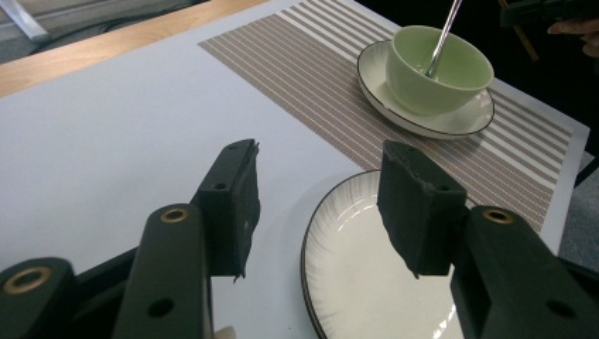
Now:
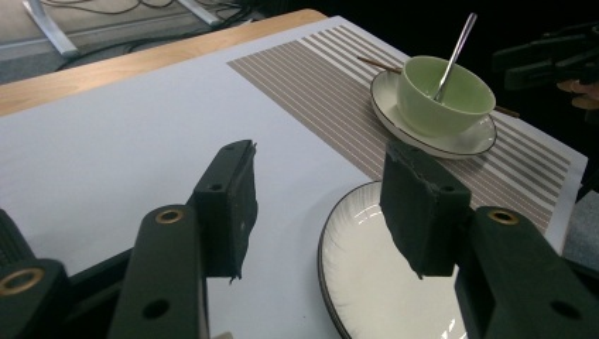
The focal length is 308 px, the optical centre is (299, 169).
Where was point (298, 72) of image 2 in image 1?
[278, 50]
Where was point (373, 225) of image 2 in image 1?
[362, 221]
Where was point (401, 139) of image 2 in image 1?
[392, 120]
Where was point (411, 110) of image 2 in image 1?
[402, 88]
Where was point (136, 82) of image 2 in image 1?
[95, 72]
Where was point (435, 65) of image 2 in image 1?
[427, 36]
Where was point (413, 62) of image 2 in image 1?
[403, 34]
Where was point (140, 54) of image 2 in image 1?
[101, 38]
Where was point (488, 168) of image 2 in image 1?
[485, 147]
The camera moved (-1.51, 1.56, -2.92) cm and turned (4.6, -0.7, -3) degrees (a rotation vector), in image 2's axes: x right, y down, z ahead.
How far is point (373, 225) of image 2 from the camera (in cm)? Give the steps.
Same point in image 1: (362, 221)
Lens distortion: small
Corrected for the turn = (362, 221) rotated by (-4.6, 0.7, 3) degrees = (364, 250)
Parallax in y = 250 - 225 = 25 px
Pixels from centre = 250 - 169 = 81 px
Depth = (focal length * move down - pixels from centre * move ahead) / parallax = (308 * 1.56 - 81 * (-2.92)) / 25 = (480.48 - (-236.52)) / 25 = 717 / 25 = 28.7 cm
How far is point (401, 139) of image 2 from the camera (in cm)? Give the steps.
Same point in image 1: (392, 120)
Lens distortion: small
Corrected for the turn = (392, 120) rotated by (-4.6, 0.7, 3) degrees = (397, 150)
Parallax in y = 150 - 139 = 11 px
Pixels from centre = 150 - 169 = -19 px
Depth = (focal length * move down - pixels from centre * move ahead) / parallax = (308 * 1.56 - (-19) * (-2.92)) / 11 = (480.48 - 55.48) / 11 = 425 / 11 = 38.6 cm
